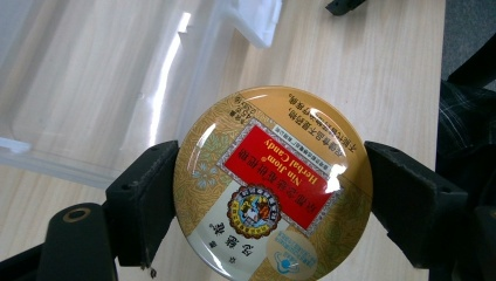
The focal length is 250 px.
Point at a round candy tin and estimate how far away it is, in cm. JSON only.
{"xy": [273, 176], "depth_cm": 8.3}
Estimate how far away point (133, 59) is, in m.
0.250
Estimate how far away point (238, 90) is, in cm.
25.0
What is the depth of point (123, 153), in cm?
23.2
